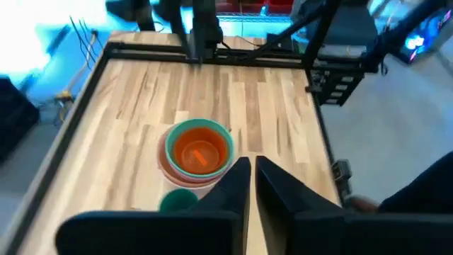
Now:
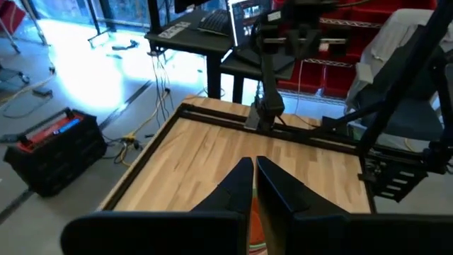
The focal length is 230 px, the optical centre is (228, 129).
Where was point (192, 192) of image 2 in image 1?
[142, 138]
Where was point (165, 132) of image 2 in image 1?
[96, 79]
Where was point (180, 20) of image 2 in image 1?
out of view
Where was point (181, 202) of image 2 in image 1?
[132, 150]
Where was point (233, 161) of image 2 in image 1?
[180, 97]
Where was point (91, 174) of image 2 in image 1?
[31, 144]
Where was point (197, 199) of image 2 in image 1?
[150, 144]
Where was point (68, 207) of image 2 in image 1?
[16, 184]
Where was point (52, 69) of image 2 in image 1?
out of view
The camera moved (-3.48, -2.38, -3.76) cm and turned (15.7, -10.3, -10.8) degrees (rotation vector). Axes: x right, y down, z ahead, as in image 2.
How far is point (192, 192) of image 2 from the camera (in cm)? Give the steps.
Match in image 1: (142, 138)
Lens distortion: small
Without the rotation = (142, 138) rotated by (-15.7, 10.3, 10.8) degrees = (178, 188)
Shift in x = 178 - 192 = -14 px
Pixels from centre = 178 - 228 = -50 px
Depth = (focal length * move right - pixels from centre * move ahead) / shift = (230 * (-3.48) - (-50) * (-3.76)) / (-14) = (-800.4 - 188) / (-14) = -988.4 / (-14) = 70.6 cm
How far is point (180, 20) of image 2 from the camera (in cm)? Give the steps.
Match in image 1: out of view, so can't triangulate
Estimated depth ~ 138.9 cm
